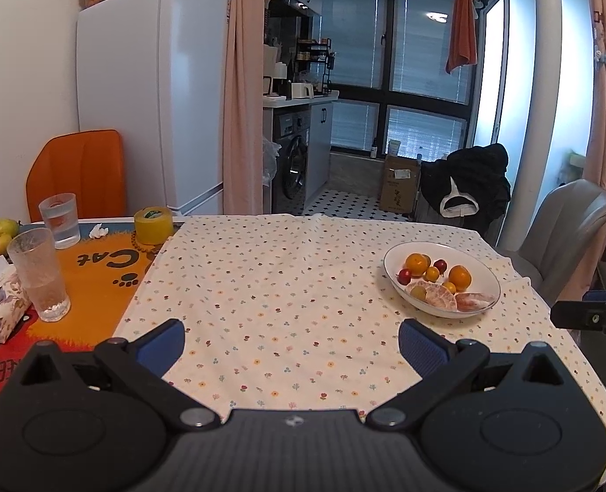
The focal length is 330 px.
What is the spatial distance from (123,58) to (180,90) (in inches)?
10.70

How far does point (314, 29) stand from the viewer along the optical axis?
262.1 centimetres

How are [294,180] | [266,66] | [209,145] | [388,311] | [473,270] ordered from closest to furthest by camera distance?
1. [388,311]
2. [473,270]
3. [209,145]
4. [266,66]
5. [294,180]

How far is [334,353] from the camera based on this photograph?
394 millimetres

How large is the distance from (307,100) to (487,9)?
1.71 metres

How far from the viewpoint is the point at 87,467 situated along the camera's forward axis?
1.47 inches

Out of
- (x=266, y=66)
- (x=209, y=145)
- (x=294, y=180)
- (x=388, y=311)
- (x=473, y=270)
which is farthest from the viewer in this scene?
(x=294, y=180)

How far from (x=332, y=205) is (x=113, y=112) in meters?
2.03

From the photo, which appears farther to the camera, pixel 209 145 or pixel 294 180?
pixel 294 180

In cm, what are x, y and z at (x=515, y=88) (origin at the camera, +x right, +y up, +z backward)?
(124.9, 91.5, -144.3)

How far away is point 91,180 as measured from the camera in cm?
99.7

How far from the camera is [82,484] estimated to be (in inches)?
1.32

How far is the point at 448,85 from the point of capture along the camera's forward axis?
8.089ft

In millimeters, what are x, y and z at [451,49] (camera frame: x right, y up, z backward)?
(1099, 1437, -1891)

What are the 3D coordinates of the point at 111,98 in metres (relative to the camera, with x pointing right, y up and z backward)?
(-0.714, 0.555, -0.980)

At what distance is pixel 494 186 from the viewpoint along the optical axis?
1.24 m

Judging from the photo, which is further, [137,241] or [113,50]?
[113,50]

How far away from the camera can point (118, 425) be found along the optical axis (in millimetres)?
50

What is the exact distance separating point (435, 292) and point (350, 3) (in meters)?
3.09

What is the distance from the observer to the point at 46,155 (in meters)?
0.95

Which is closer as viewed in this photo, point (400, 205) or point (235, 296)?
point (235, 296)

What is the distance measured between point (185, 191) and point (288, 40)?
2259mm

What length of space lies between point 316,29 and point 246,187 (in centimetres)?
218.4
